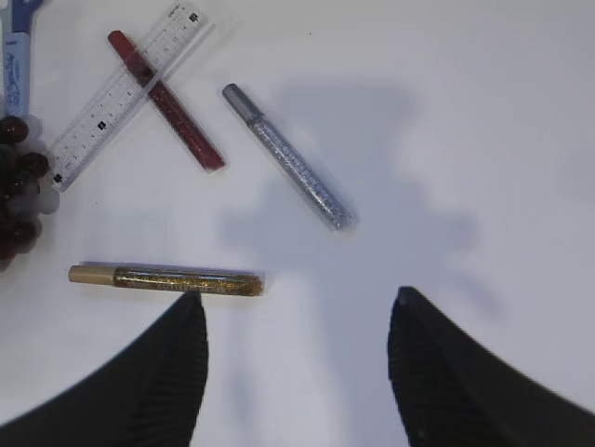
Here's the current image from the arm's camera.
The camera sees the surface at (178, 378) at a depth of 9 cm.
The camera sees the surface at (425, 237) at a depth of 30 cm.
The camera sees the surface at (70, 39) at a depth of 35 cm.
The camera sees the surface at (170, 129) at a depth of 33 cm.
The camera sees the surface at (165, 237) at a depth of 32 cm.
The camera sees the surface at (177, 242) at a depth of 31 cm.
